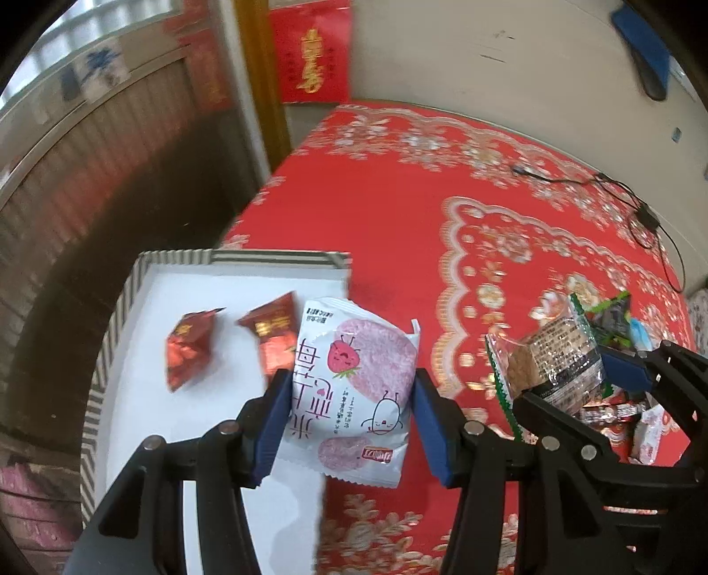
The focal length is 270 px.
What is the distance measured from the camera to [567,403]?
91 mm

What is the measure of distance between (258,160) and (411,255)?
0.520m

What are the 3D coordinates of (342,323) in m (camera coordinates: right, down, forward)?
(-0.003, 0.008, 0.114)

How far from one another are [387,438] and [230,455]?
64 millimetres

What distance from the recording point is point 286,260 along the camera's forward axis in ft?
0.708

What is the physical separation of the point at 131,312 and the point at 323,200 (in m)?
0.242

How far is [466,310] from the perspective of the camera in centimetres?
22.2

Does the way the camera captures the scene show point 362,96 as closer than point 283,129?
Yes

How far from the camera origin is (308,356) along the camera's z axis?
0.111m

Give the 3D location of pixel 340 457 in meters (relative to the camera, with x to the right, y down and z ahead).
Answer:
(-0.004, 0.064, 0.102)

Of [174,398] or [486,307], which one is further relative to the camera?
[486,307]

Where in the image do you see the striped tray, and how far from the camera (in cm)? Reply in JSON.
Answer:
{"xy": [283, 257], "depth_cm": 21.3}

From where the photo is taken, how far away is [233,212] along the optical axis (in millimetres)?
558

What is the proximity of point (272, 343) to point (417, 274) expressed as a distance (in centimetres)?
14.0

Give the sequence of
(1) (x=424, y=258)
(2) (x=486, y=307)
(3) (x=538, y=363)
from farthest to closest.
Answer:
(1) (x=424, y=258) → (2) (x=486, y=307) → (3) (x=538, y=363)

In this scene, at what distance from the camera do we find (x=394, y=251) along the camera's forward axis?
0.253m

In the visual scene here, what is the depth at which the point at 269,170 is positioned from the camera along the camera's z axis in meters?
0.596

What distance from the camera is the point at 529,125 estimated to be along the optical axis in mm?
399

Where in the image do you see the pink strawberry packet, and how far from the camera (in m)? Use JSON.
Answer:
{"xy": [354, 385], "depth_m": 0.105}
